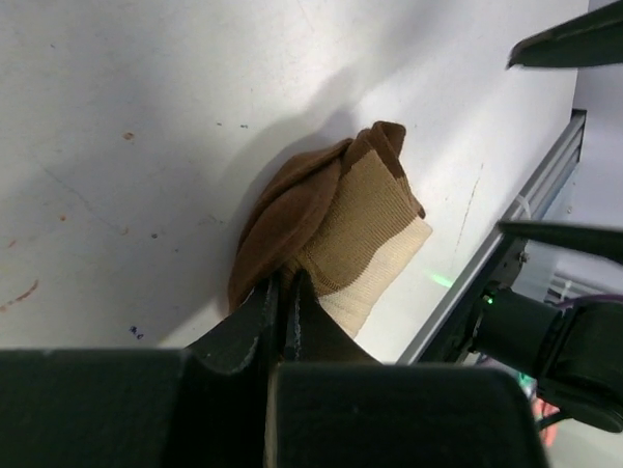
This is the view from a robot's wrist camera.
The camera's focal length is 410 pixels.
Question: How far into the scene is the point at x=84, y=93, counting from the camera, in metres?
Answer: 0.100 metres

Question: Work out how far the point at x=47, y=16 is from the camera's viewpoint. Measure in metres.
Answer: 0.089 metres

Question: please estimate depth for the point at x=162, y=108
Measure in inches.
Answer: 4.5 inches

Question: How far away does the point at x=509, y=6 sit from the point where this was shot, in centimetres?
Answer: 25.4 centimetres

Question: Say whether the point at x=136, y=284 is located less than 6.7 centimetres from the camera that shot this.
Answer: Nope

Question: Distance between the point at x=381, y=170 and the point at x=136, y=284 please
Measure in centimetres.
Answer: 8.7 centimetres

